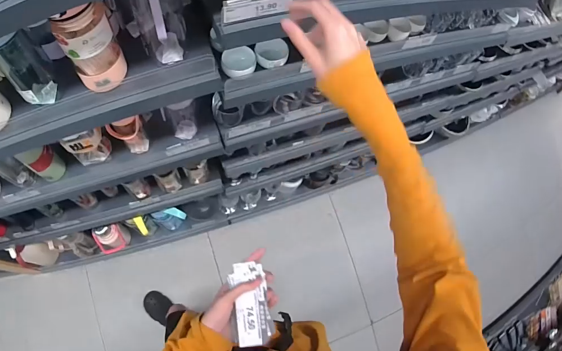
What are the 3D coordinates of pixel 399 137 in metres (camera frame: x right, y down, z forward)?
(0.134, -0.039, 0.367)

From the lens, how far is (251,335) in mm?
439

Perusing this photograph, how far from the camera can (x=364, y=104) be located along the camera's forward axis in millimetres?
354

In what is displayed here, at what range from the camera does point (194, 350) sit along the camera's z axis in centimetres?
40.1

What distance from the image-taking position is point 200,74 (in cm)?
51.1

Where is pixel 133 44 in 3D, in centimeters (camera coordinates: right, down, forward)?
(-24.4, -22.5, 52.0)

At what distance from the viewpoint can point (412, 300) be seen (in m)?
0.38

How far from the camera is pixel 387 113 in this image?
361mm

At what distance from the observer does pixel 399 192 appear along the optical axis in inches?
14.70

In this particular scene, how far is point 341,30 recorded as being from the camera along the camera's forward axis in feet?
1.14

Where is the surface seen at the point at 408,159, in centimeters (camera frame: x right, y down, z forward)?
(14.3, -1.5, 36.4)

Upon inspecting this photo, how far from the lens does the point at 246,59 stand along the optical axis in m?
0.60
